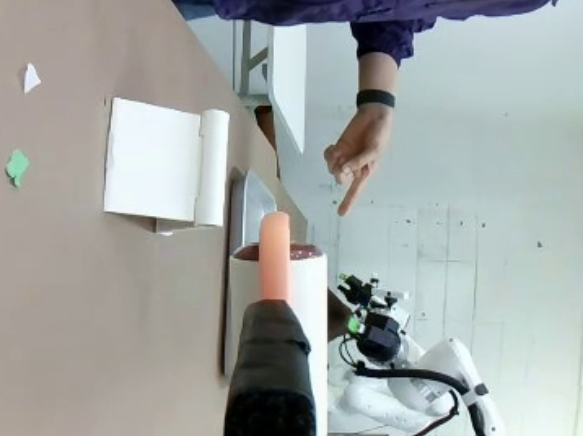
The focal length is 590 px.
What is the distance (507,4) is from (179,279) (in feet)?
2.042

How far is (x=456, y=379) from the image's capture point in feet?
3.763

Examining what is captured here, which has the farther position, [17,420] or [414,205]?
[414,205]

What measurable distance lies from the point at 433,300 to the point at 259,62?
110.24 inches

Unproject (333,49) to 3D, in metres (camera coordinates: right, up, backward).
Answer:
(0.270, 1.048, -3.585)

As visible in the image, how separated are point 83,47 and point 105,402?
308mm

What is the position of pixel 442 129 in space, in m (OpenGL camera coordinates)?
(1.076, 0.643, -4.117)

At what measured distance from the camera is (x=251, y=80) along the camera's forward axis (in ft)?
5.397

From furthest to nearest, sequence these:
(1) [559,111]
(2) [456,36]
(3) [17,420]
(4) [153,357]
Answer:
(1) [559,111], (2) [456,36], (4) [153,357], (3) [17,420]

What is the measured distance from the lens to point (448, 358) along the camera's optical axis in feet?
3.883

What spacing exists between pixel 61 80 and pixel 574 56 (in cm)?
329.8

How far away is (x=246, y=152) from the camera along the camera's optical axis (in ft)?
3.422

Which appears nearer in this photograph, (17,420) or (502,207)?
(17,420)

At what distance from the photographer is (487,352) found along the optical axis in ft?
12.628

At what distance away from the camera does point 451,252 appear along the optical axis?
400.2cm

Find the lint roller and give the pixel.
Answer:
(266,379)

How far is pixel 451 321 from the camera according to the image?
3940 mm

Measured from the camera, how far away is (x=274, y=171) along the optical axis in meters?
1.358
